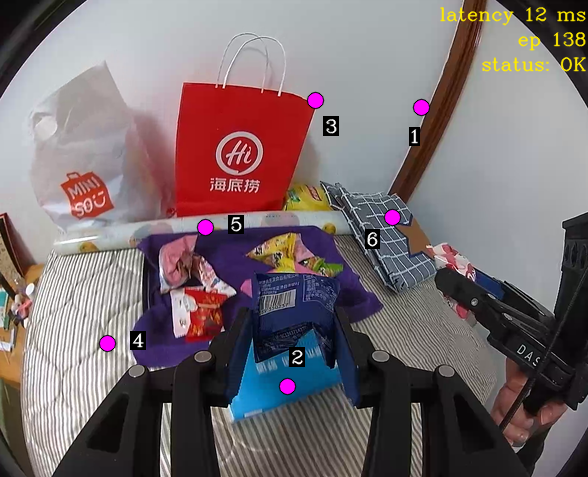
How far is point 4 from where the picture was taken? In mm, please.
202
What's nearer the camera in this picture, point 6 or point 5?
point 5
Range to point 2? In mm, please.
191
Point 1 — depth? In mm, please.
547
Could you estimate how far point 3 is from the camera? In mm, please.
457
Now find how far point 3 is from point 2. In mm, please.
540
